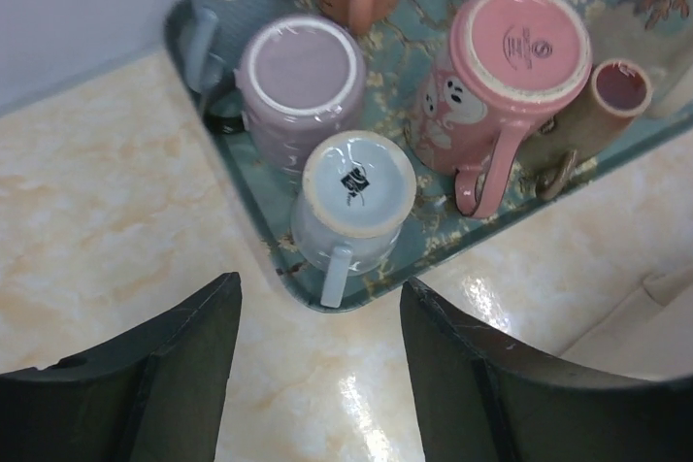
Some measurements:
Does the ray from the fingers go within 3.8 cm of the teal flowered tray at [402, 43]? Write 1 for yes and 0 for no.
0
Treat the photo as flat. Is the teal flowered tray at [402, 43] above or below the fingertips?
In the photo, the teal flowered tray at [402, 43] is above the fingertips.
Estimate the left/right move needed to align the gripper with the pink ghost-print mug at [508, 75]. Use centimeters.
That's 11.0 cm right.
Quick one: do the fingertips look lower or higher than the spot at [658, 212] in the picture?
The fingertips are lower in the picture.
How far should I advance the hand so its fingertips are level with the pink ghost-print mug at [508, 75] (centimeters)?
14.2 cm from the fingertips.
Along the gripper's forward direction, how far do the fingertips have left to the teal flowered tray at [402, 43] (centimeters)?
Still 28.9 cm.
